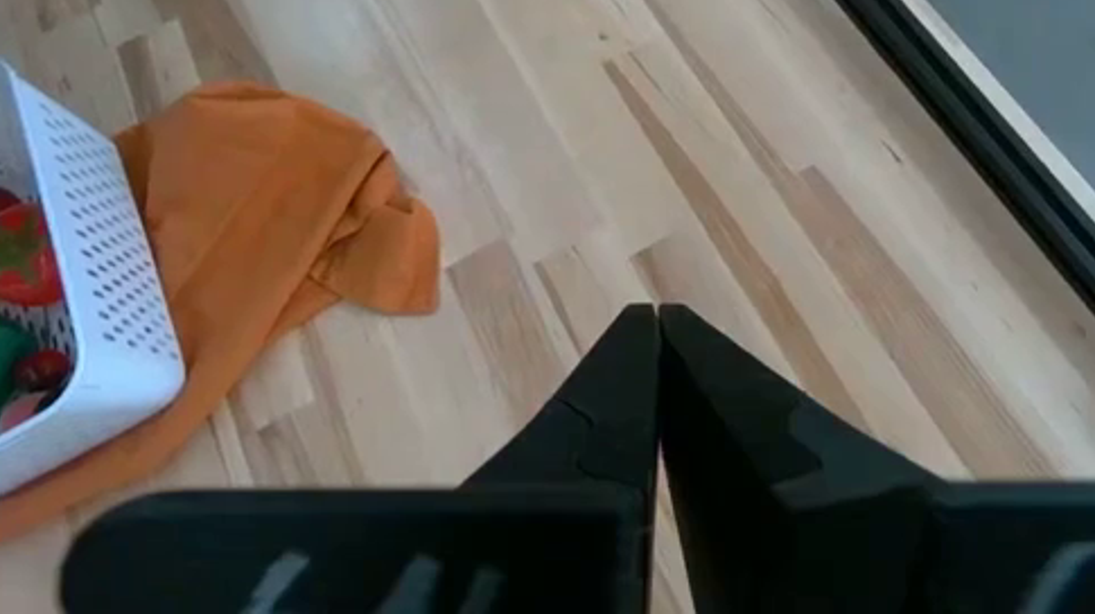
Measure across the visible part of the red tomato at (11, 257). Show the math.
Real span ≈ 5.0 cm
Edges: (2, 209), (20, 302)
Span in pixels = √((20 − 2)² + (302 − 209)²) = 95 px
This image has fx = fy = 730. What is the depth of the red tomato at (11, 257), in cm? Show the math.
Depth = focal length × real span ÷ span in pixels = 730 × 5.0 ÷ 95 = 38.4 cm
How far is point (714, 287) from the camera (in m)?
0.384
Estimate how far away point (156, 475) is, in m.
0.376
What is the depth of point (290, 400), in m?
0.384
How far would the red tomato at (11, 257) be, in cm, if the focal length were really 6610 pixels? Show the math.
Depth = focal length × real span ÷ span in pixels = 6610 × 5.0 ÷ 95 = 347.9 cm
